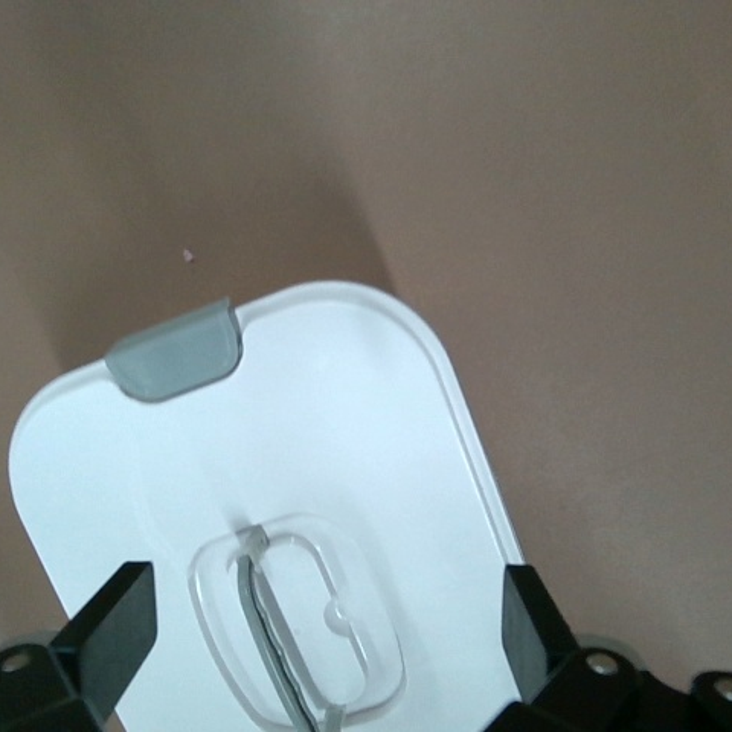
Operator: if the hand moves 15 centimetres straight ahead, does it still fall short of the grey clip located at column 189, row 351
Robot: no
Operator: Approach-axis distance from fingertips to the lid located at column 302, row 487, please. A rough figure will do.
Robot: 13 centimetres from the fingertips.
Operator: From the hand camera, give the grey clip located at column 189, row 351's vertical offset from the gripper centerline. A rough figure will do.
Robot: Nudge it 6 centimetres up.
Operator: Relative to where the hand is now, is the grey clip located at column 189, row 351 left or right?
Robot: Going by the photo, left.
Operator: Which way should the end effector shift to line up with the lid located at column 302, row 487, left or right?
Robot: The answer is left.
